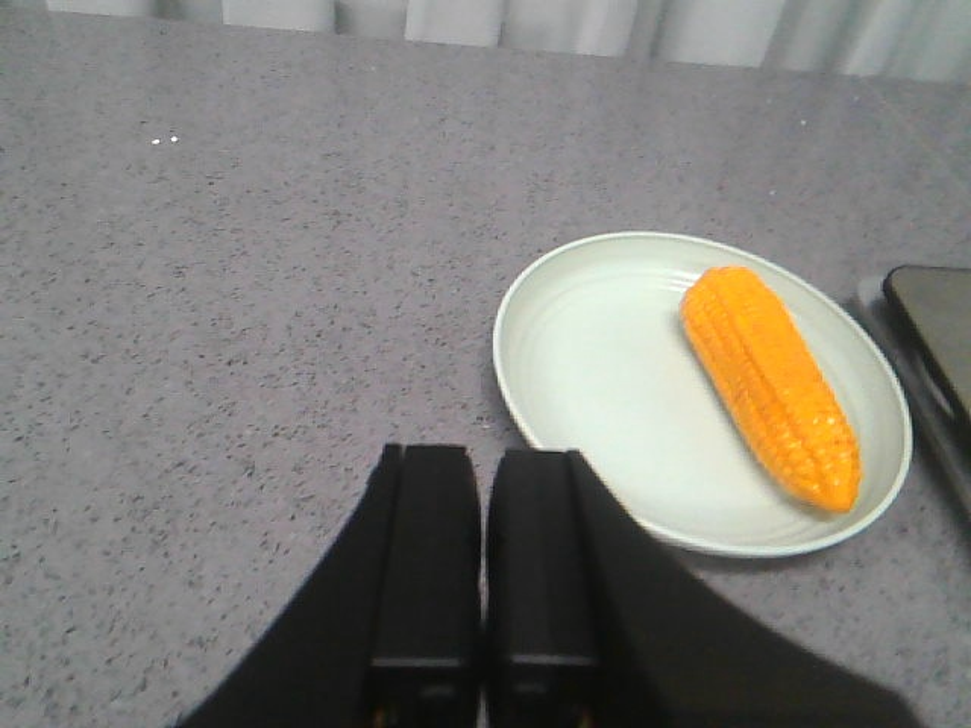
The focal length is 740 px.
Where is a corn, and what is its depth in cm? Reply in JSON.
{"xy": [766, 378], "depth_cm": 33.8}
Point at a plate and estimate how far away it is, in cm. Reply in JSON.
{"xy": [601, 378], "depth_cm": 37.6}
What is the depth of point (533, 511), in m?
0.099
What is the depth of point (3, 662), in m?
0.252
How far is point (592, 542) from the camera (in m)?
0.087
